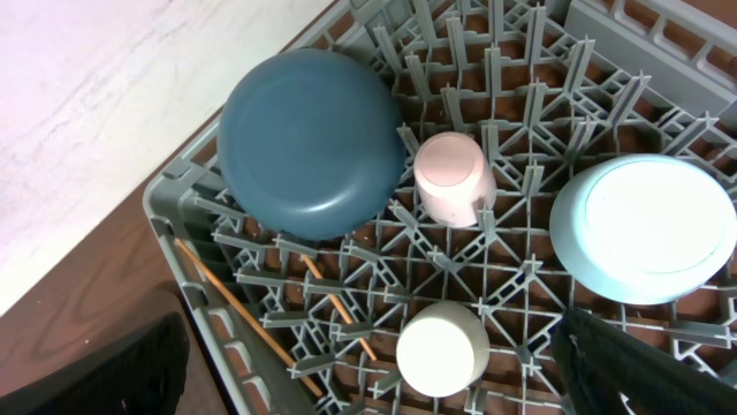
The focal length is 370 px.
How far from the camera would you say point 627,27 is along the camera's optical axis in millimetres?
331

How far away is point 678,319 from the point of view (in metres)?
0.31

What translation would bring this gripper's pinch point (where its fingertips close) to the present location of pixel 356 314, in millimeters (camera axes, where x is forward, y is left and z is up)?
(299, 9, -79)

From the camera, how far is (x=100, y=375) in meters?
0.07

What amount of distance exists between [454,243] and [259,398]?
0.785 ft

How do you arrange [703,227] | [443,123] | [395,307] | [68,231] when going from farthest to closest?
[68,231], [443,123], [395,307], [703,227]

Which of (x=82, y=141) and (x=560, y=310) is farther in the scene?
(x=82, y=141)

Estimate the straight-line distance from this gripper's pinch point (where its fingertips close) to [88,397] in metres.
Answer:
0.06

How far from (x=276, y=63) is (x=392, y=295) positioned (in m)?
0.25

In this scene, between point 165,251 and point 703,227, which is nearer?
point 703,227

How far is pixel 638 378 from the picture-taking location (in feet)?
0.22

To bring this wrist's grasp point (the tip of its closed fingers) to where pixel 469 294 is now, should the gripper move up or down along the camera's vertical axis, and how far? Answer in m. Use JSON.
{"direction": "down", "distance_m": 0.052}

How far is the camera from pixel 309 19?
0.54 metres

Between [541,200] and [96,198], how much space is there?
59.8 cm

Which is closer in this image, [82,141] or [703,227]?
[703,227]

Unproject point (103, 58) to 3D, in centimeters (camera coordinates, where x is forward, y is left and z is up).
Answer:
(41.8, 29.6, 16.7)

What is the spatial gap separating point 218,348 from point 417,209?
0.24 meters

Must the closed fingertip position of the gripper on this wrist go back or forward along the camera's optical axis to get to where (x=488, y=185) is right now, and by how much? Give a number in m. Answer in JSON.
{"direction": "forward", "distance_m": 0.232}

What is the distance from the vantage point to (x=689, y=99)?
1.072 ft

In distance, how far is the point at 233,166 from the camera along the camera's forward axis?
36.3 cm

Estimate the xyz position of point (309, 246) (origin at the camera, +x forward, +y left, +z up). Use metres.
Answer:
(0.413, 0.062, -0.044)

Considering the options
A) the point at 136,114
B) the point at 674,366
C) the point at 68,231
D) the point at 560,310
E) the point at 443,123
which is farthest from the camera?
the point at 68,231

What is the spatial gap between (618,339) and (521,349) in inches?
11.55

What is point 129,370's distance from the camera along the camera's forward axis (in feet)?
0.24

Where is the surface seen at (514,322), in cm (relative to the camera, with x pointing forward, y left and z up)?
(34.7, -13.9, -10.8)

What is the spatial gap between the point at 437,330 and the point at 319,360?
15.6 cm

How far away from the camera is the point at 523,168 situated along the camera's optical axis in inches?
14.85
